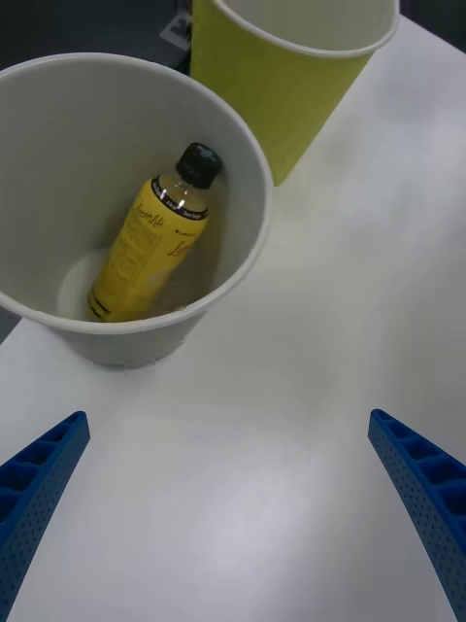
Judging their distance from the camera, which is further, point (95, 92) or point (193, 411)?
point (193, 411)

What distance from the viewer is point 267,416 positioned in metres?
0.432

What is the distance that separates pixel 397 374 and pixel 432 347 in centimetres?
7.3

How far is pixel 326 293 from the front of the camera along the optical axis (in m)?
0.509

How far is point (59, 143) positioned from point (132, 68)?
8.5 centimetres

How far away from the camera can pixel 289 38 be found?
1.541 feet

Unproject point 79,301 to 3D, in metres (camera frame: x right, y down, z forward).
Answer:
(-0.171, -0.013, 0.429)

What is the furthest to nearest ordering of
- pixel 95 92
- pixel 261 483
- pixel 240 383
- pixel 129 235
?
pixel 240 383, pixel 261 483, pixel 129 235, pixel 95 92

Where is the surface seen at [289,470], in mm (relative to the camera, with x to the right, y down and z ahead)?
(64, 172, 415)

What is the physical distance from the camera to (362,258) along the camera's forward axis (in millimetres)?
544

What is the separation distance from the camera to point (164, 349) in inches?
13.91

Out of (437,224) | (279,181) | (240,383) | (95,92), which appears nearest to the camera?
(95,92)

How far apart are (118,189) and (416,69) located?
0.698m

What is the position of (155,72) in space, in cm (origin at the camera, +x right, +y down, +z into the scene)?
(-5.5, -17.5, 27.5)

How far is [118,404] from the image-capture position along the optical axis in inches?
15.85

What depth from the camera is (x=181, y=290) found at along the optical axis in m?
0.459

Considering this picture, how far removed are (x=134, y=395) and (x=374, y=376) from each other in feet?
0.960

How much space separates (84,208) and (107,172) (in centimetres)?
4.9

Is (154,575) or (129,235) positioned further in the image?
(154,575)

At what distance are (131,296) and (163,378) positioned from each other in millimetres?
103

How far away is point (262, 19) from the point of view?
0.462 m

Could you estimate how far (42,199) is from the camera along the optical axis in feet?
1.095

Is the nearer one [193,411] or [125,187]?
[125,187]
